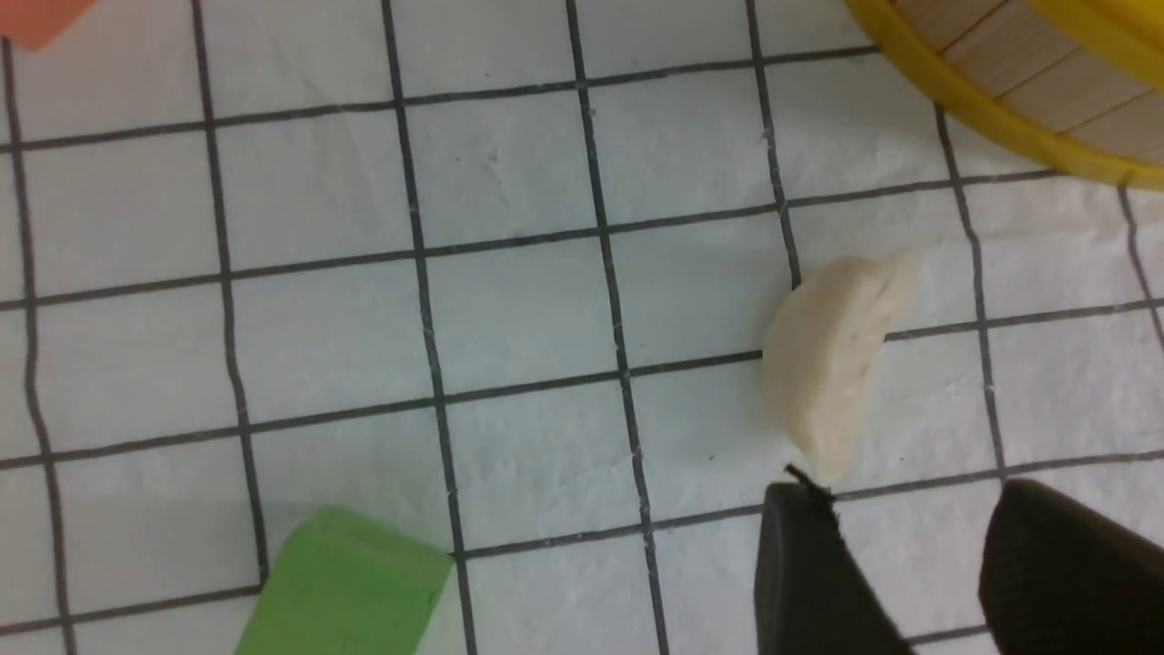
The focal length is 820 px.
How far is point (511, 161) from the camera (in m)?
0.219
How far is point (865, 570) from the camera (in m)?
0.218
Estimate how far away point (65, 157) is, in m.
0.210
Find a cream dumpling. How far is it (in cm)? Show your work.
Position in the image: (833, 360)
Edge pixels: (766, 331), (875, 372)
Span in the image = √((875 - 766)² + (372 - 331)²) = 116 px
Physical span ≈ 2.9 cm
Depth = focal length · physical span / span in the image = 820 · 2.9 / 116 = 20.5 cm
